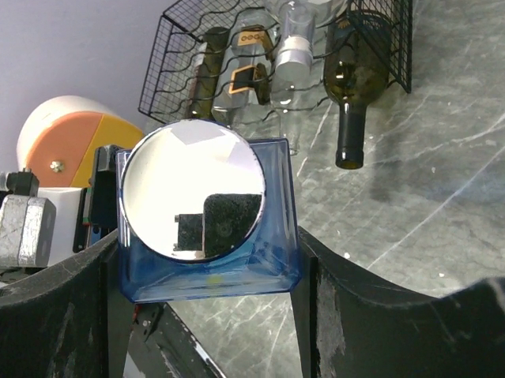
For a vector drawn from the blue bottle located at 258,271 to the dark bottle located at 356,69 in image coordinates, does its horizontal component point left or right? Right.
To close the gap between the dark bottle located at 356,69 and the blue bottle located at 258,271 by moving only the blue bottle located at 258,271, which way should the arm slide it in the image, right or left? Right.
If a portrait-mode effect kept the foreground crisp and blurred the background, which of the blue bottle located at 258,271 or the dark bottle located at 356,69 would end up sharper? The blue bottle.
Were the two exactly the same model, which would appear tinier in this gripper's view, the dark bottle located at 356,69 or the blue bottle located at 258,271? The dark bottle.
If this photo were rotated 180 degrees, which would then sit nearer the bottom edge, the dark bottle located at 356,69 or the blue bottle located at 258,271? The dark bottle.
